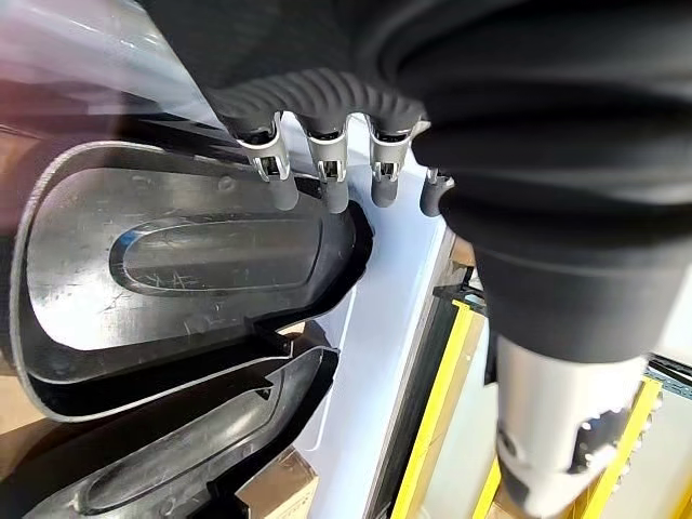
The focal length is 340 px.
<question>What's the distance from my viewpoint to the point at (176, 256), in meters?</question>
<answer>Roughly 0.235 meters</answer>
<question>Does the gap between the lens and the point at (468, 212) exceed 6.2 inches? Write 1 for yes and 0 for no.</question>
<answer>0</answer>
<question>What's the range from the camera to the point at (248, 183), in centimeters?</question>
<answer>Roughly 26.2 centimeters</answer>
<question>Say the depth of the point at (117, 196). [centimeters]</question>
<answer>Roughly 19.4 centimeters</answer>
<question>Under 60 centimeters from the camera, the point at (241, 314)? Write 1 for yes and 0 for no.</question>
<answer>1</answer>
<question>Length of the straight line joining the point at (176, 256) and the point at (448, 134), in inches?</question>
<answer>Roughly 8.8 inches</answer>
